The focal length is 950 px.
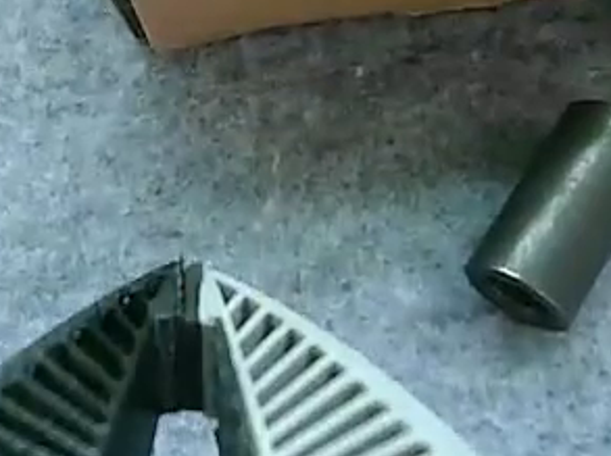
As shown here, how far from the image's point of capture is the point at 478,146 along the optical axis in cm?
16.1

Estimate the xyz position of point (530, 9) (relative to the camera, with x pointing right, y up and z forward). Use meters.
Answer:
(0.039, 0.038, 0.167)

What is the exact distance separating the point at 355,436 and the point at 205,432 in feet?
0.193

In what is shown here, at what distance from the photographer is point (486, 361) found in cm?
15.2

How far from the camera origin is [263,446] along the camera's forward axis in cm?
9.5

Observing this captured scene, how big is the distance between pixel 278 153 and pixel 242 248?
18 millimetres

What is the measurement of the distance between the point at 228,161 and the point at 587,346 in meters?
0.064

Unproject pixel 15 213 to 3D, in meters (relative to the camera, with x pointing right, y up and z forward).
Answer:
(-0.049, 0.002, 0.158)

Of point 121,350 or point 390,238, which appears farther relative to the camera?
point 390,238

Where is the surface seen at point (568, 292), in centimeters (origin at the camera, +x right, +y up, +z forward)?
(3.7, -0.9, 14.1)

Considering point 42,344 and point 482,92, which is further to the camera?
point 482,92

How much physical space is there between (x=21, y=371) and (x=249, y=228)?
2.45 inches

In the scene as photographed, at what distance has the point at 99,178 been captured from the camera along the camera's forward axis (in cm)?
16.0

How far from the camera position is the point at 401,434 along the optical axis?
9.4 cm

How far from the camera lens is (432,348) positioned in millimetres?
153

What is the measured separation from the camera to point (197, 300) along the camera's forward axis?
4.55 inches

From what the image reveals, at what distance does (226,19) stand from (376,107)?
0.098 ft

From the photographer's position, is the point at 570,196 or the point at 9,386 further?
the point at 570,196

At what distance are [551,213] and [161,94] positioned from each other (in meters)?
0.068

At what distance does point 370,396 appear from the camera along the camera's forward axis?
9.9 cm

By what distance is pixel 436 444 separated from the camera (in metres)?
0.093
